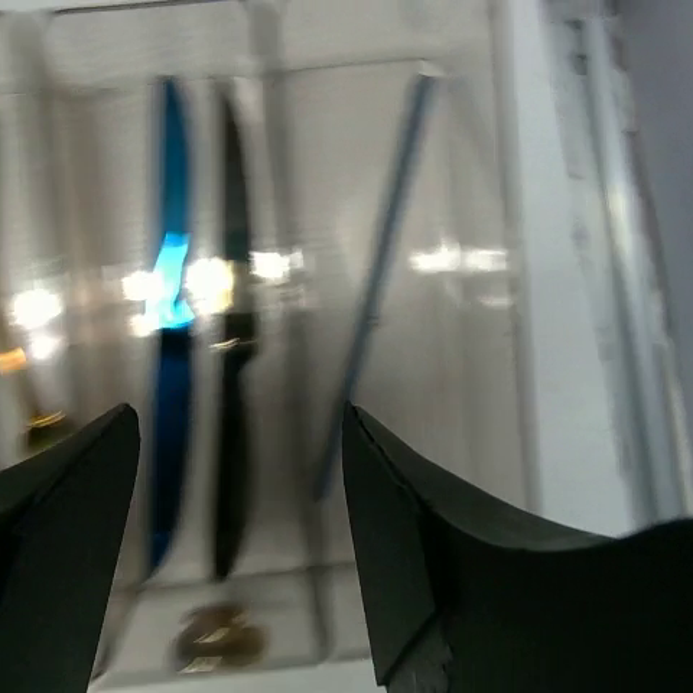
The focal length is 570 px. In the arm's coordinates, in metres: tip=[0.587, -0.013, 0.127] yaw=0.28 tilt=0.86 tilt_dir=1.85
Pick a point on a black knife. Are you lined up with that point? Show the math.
Black knife: at (238, 345)
Going straight down, the gripper lands at: (251, 385)
Offset right in the picture ≈ -0.005 m
Offset up in the picture ≈ 0.018 m
Picture right, in the arm's axes = (cos(yaw), sin(yaw)) = (cos(0.28), sin(0.28)) = (0.961, 0.276)
Picture up, in the arm's axes = (-sin(yaw), cos(yaw)) = (-0.276, 0.961)
Move = offset right × picture right + offset up × picture up = -0.005 × (0.961, 0.276) + 0.018 × (-0.276, 0.961) = (-0.010, 0.016) m
New position = tip + move = (0.587, -0.013) + (-0.010, 0.016) = (0.577, 0.003) m
Length of the move = √((-0.010)² + 0.016²) = 0.019 m
Lined up (within 0.02 m)? 0.019 < 0.02, so yes
